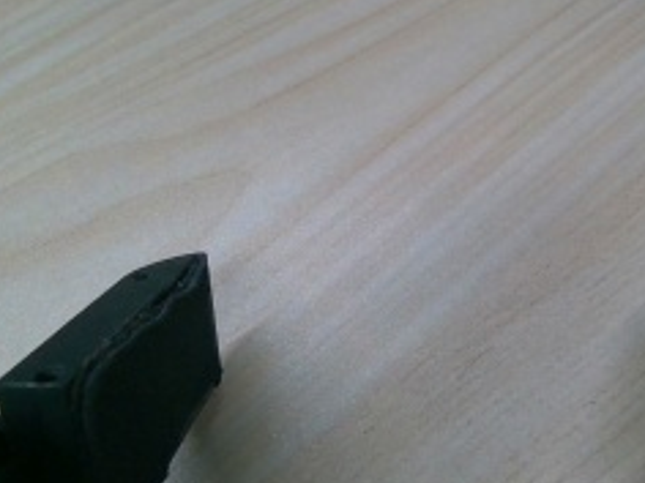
The spot at pixel column 367, row 102 is how far from the camera in mm?
Answer:
131 mm
I need to know: is the spot at pixel column 539, row 189 nearer the camera than the spot at pixel column 121, row 306 is?
Answer:
nope
How far off is the spot at pixel column 293, row 268 from whoever took this picture in mm?
Answer:
114 mm
Is it the spot at pixel column 621, row 208 or the spot at pixel column 523, row 58 that's closer to the camera?
Answer:
the spot at pixel column 621, row 208
Would you say the spot at pixel column 561, row 427 lies more than 60 mm from where the camera is?
Answer:
yep
how far away is the spot at pixel column 121, row 306 from the spot at pixel column 539, row 189
(Unit: mm)
Answer:
80 mm
